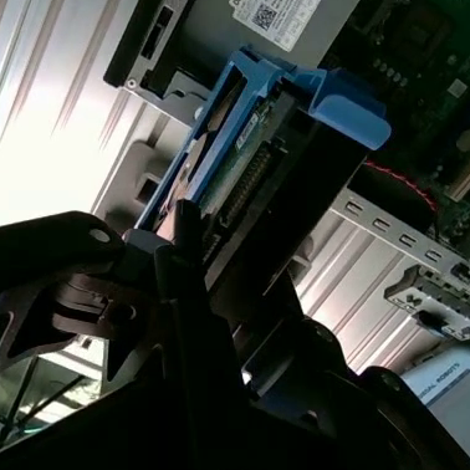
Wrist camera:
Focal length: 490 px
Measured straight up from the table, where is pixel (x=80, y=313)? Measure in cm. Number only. 36
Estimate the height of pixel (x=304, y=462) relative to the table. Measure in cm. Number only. 40
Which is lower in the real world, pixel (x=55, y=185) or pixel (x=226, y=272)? pixel (x=55, y=185)
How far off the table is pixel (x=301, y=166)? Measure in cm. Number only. 33
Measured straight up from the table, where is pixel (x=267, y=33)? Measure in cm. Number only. 15
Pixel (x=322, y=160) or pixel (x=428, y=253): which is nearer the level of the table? pixel (x=428, y=253)
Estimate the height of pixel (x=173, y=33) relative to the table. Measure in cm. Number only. 16
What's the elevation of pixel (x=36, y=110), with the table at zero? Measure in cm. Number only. 0
